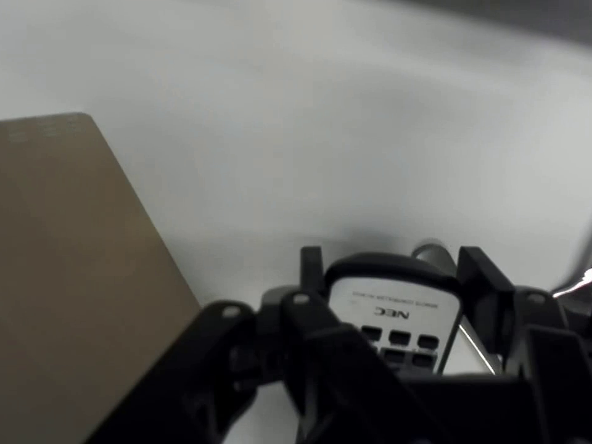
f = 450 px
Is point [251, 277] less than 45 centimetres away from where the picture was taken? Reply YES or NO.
YES

